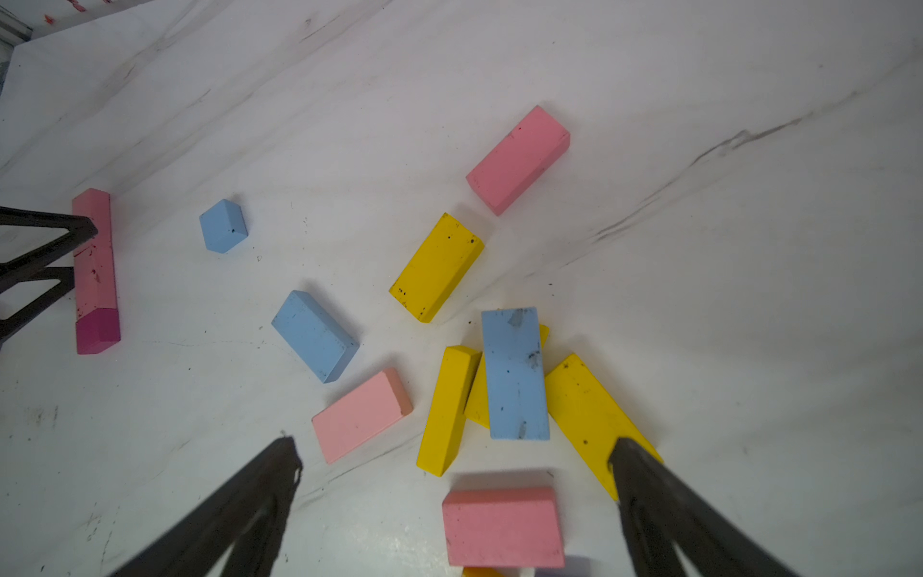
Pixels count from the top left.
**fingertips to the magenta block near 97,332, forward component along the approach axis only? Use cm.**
16.4 cm.

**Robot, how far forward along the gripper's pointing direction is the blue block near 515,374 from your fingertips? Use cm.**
6.3 cm.

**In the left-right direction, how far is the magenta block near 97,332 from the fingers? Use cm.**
Left: 30.7 cm.

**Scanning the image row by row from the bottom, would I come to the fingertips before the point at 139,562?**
No.

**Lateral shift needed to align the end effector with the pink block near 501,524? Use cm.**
Right: 2.6 cm.

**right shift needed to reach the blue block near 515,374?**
Yes.

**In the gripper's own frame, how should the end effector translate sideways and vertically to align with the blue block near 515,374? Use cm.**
Right: 3.2 cm / down: 2.6 cm.

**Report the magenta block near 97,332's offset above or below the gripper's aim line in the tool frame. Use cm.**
Down: 7.7 cm.

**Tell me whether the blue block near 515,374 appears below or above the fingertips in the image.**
Above.

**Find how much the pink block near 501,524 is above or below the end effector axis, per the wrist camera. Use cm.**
Down: 9.5 cm.

